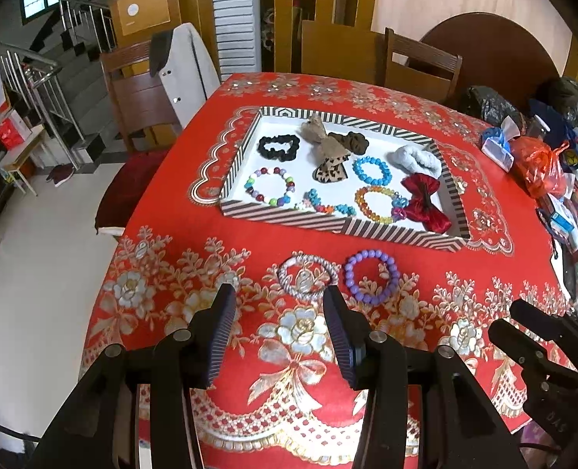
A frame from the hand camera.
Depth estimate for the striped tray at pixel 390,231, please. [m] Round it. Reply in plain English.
The striped tray at pixel 390,231 lies at roughly 0.26 meters from the camera.
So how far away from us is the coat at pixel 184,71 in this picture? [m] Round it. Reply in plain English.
The coat at pixel 184,71 is at a depth of 0.66 meters.
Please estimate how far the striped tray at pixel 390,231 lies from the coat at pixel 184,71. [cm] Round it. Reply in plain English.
Taking depth into account, the striped tray at pixel 390,231 and the coat at pixel 184,71 are 87 centimeters apart.
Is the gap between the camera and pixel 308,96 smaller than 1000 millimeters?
Yep
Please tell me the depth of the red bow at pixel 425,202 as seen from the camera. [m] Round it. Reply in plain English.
The range from the camera to the red bow at pixel 425,202 is 0.30 meters.
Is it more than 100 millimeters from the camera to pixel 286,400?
Yep
